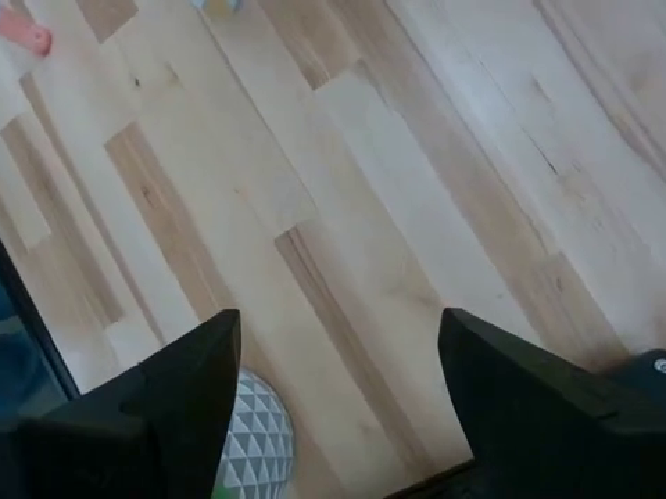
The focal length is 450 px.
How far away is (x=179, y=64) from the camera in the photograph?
0.363 m

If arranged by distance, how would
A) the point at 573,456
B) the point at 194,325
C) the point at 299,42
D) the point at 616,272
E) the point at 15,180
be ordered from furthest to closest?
the point at 15,180 → the point at 194,325 → the point at 299,42 → the point at 616,272 → the point at 573,456

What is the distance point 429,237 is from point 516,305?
77 millimetres

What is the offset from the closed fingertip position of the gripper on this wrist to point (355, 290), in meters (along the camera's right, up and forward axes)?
(0.014, -0.012, 0.235)

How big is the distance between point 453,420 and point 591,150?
21.2cm

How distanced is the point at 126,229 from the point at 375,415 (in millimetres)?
258

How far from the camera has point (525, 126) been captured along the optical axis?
320mm

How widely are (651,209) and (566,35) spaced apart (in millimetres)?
129

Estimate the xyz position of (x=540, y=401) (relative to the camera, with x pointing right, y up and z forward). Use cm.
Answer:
(3.1, -2.3, 7.0)

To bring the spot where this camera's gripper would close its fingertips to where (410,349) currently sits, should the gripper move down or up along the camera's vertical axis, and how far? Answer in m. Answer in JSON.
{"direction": "down", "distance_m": 0.056}

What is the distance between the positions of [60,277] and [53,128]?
136 mm

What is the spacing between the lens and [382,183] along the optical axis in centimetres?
33.8

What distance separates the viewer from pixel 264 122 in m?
0.353

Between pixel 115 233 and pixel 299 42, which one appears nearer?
pixel 299 42

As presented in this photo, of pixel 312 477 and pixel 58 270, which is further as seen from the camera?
pixel 58 270

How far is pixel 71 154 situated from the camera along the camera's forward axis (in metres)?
0.385

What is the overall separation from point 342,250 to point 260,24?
189 mm

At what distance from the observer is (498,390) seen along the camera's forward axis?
8.1 centimetres

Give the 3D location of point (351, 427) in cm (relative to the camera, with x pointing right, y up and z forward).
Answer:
(1.4, -13.8, 34.9)

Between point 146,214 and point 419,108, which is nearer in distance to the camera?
point 419,108

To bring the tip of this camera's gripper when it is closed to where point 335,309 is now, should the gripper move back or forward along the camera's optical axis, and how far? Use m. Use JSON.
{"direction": "forward", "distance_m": 0.238}

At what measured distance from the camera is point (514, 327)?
325mm

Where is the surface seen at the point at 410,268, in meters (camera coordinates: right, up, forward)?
(0.056, -0.014, 0.337)

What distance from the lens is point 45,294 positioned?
1.296 feet

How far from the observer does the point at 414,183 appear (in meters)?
0.334

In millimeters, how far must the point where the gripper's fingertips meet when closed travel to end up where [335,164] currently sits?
249

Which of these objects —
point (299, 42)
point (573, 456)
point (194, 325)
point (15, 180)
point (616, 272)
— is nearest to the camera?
point (573, 456)
